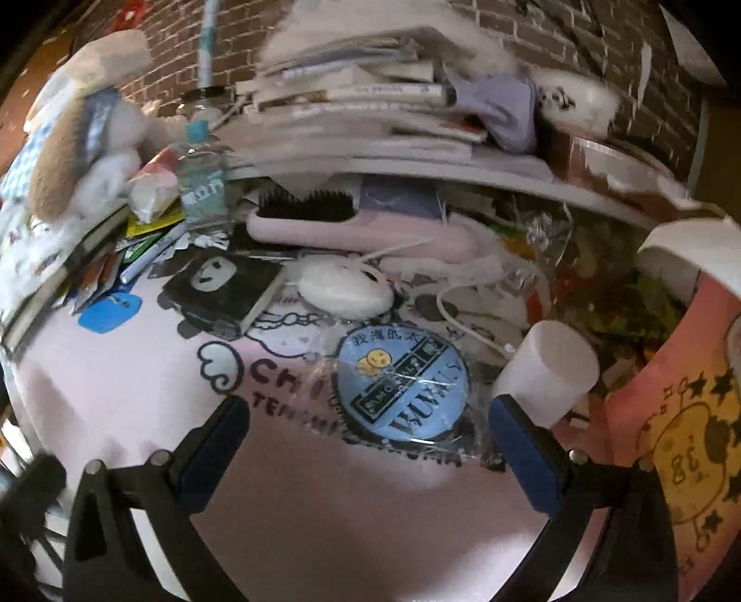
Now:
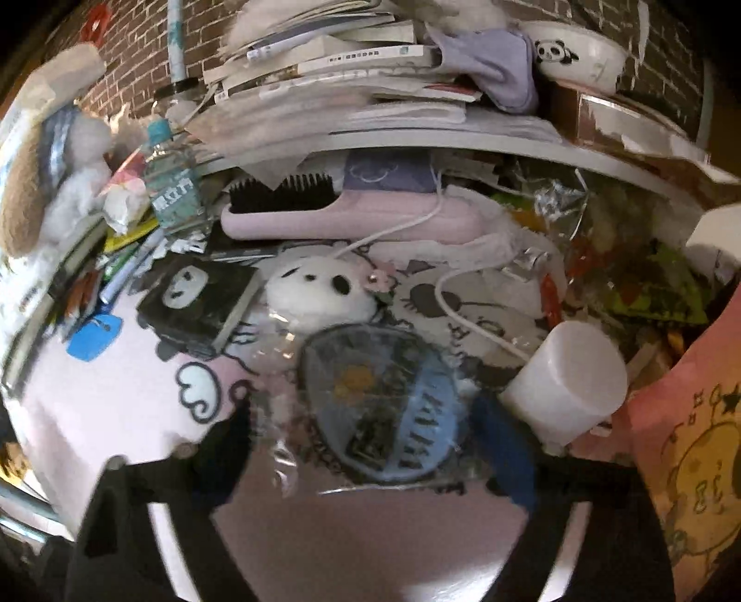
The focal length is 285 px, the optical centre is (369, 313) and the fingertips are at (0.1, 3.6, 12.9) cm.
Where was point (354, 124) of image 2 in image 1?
[374, 151]
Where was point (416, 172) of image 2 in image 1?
[423, 200]
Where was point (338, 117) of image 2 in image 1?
[360, 143]
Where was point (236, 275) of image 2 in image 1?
[263, 270]
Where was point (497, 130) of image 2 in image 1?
[497, 167]
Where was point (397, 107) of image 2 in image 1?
[412, 140]
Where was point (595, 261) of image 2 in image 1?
[578, 285]
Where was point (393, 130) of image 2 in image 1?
[407, 160]
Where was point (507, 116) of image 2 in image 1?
[507, 155]
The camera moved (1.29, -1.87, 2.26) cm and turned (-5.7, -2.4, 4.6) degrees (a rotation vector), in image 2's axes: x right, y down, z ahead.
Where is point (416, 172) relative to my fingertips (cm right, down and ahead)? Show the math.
In image 1: (423, 200)
Lens distortion: too large to triangulate
Estimated depth ~ 21.0 cm
Right of the camera ~ 3.8 cm
Down from the camera ~ -11.5 cm
Offset = (right, down, depth) - fingertips = (3.8, -11.5, 21.0) - (0.1, 3.6, 12.9) = (3.7, -15.1, 8.1) cm
Between the fingers? no
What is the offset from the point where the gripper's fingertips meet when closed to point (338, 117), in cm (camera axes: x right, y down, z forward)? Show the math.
In image 1: (360, 143)
Lens distortion: too large to triangulate
Estimated depth ~ 17.4 cm
Right of the camera ~ -2.3 cm
Down from the camera ~ -14.6 cm
Offset = (right, down, depth) - fingertips = (-2.3, -14.6, 17.4) - (0.1, 3.6, 12.9) = (-2.4, -18.2, 4.5) cm
Between the fingers? no
